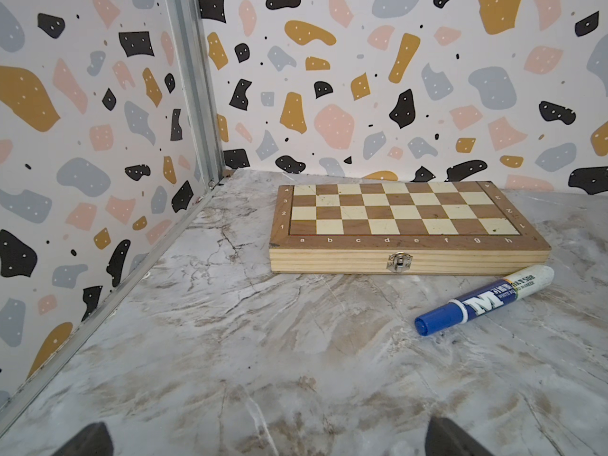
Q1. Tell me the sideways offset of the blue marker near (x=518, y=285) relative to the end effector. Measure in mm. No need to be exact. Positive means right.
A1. 196

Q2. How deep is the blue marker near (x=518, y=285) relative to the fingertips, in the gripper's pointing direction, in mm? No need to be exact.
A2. 153

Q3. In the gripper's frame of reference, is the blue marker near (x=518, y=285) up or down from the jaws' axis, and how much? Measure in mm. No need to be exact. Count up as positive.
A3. -44

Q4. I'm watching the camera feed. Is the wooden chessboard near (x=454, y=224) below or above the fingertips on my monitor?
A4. above

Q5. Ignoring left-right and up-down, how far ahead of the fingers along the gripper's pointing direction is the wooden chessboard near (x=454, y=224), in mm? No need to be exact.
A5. 218

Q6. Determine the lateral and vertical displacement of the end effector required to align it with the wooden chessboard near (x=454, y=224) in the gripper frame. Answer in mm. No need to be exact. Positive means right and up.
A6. 173, -21

